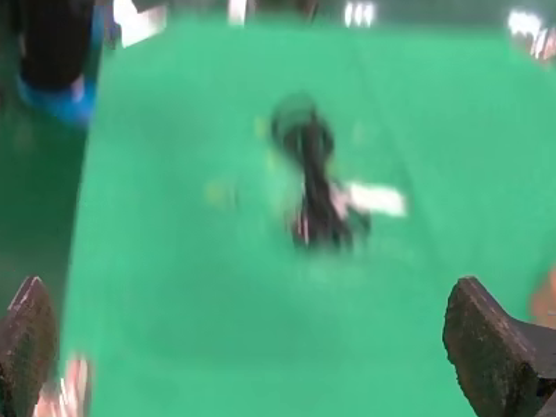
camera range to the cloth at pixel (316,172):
67 cm
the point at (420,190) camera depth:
68 cm
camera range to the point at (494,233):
64 cm
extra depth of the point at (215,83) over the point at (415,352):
27 cm
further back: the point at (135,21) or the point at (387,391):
the point at (135,21)
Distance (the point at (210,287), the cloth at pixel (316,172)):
20 cm
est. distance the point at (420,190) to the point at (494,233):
9 cm
